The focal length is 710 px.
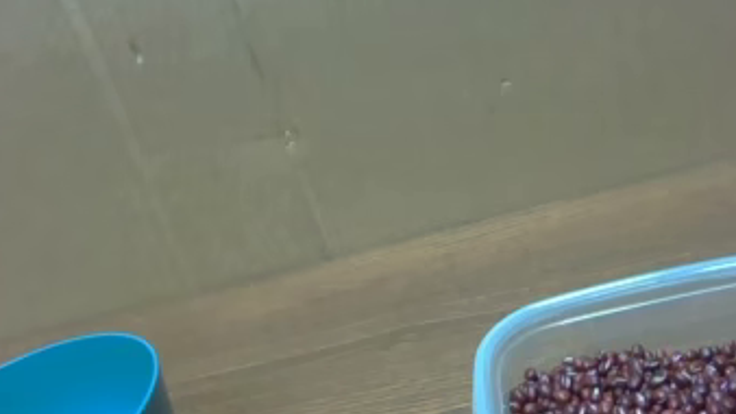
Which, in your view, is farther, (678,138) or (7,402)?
(678,138)

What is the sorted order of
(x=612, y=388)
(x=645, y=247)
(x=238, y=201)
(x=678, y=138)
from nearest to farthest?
1. (x=612, y=388)
2. (x=645, y=247)
3. (x=678, y=138)
4. (x=238, y=201)

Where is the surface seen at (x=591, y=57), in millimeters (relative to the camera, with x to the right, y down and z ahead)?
(178, -118, 566)

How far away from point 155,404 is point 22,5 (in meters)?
0.431

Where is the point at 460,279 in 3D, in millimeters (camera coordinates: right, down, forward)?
(71, 56, 539)

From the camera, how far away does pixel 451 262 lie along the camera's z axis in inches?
22.53

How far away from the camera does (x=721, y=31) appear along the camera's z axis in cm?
54.6

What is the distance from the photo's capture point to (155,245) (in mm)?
678

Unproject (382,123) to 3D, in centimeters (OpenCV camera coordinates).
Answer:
(1.3, -7.0, 60.8)

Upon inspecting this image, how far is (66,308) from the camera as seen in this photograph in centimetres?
71.7

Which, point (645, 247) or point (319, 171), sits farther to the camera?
point (319, 171)

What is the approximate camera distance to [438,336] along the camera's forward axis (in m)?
0.477

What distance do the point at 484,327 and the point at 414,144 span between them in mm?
200

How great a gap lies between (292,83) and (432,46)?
0.396 ft

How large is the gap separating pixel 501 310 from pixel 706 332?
172 mm

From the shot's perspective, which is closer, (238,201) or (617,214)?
(617,214)

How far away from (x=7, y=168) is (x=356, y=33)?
13.88 inches

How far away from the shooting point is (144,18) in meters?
0.600

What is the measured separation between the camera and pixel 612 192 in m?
0.591

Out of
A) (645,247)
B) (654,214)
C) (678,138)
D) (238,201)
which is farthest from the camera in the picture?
(238,201)

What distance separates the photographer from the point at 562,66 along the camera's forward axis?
0.572 m

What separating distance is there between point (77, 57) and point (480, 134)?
0.350 meters

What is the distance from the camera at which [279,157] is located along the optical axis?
0.631 metres
